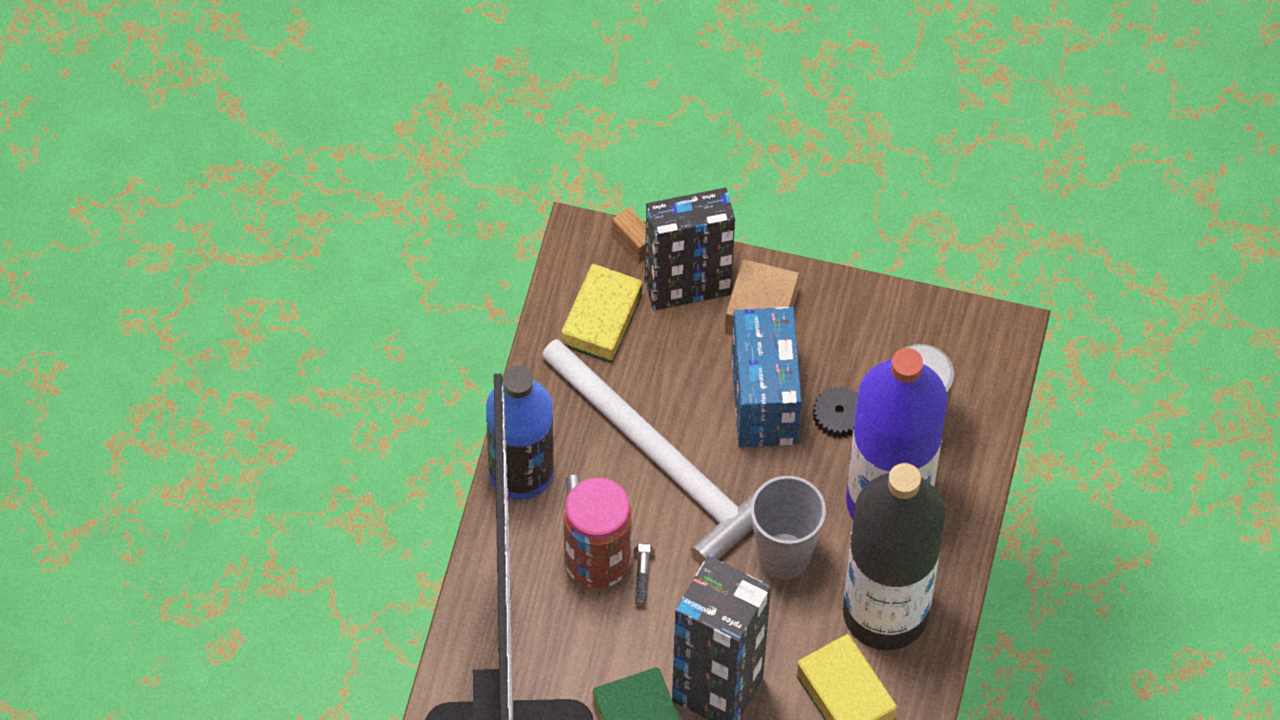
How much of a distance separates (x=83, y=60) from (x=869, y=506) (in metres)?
1.675

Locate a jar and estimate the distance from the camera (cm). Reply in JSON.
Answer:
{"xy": [597, 533], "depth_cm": 438.7}

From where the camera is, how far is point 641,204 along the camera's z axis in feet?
17.963

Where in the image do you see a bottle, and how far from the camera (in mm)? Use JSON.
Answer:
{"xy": [896, 421], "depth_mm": 4313}

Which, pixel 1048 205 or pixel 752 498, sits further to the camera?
pixel 1048 205

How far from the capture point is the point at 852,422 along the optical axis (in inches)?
180.06

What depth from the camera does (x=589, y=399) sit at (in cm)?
458.4

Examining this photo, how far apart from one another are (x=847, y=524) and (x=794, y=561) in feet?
0.338

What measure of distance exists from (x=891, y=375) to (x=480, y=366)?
3.825 ft

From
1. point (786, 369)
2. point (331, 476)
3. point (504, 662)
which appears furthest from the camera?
point (331, 476)

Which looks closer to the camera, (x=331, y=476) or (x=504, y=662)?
(x=504, y=662)

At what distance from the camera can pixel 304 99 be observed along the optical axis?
5540 mm

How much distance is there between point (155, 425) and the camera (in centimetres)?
532.9

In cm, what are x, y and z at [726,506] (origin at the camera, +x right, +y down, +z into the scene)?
(8.8, 15.0, 451.7)

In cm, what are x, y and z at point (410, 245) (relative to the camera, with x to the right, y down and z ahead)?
(-28.2, -14.1, 544.6)

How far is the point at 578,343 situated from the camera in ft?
15.116

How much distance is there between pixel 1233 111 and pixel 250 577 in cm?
136.7

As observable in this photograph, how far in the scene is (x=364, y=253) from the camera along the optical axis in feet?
17.848

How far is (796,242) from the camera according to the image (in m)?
5.452
